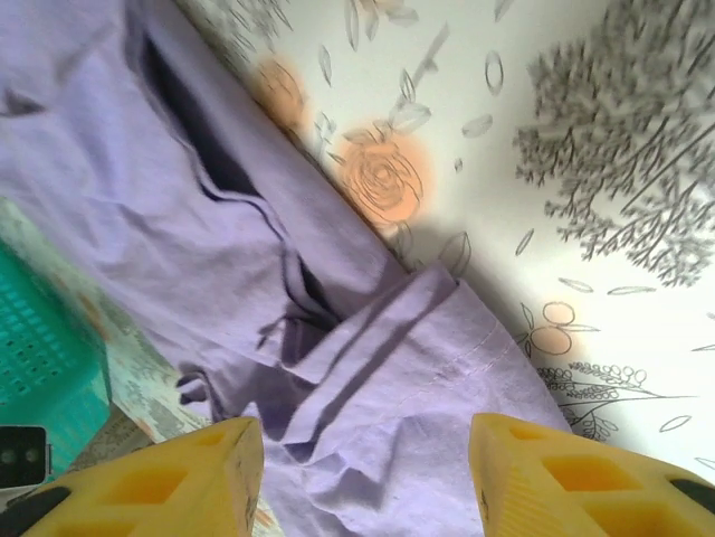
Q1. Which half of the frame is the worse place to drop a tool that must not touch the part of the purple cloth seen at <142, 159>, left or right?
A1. left

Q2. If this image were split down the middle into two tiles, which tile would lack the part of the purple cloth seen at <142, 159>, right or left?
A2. right

